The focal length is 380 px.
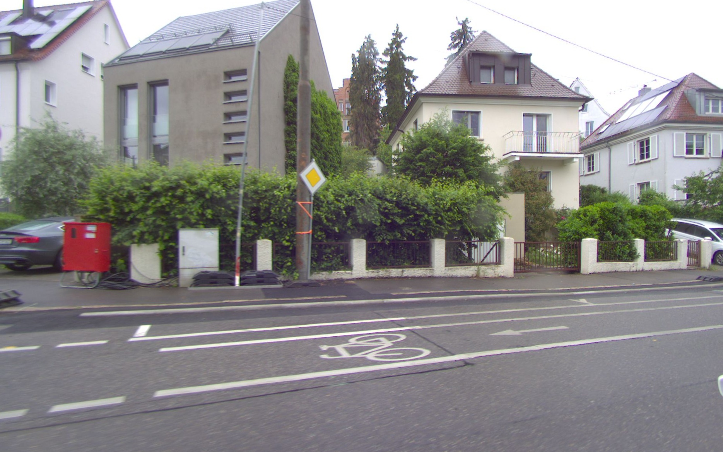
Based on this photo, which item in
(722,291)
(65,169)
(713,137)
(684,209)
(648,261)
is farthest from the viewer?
(713,137)

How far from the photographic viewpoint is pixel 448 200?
1099cm

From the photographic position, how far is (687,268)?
13612mm

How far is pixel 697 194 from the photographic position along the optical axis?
20.3 metres

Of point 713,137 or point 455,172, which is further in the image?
point 713,137

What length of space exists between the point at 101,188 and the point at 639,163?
3204 cm

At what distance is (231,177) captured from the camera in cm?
919

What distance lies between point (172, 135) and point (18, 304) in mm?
11667

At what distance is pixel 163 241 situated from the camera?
8.53 m

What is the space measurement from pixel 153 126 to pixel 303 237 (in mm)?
11804

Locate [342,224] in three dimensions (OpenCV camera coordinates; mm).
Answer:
(-498, -38, 10121)

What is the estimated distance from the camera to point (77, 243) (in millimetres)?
7829

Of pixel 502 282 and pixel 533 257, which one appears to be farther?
pixel 533 257

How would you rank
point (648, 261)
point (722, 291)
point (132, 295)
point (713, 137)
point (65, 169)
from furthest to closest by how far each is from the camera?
point (713, 137), point (648, 261), point (65, 169), point (722, 291), point (132, 295)

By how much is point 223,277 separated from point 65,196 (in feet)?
26.6

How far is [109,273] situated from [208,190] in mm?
3088

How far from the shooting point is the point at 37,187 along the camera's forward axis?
40.3ft

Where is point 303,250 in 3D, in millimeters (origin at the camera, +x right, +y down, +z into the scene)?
(-1402, 577, 9198)

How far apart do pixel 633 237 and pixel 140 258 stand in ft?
51.2

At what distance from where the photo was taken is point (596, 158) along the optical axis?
104 ft

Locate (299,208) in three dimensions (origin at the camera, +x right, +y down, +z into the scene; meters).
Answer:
(-1.47, -0.40, 9.15)

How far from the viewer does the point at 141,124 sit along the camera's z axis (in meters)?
16.8

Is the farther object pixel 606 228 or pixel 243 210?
pixel 606 228
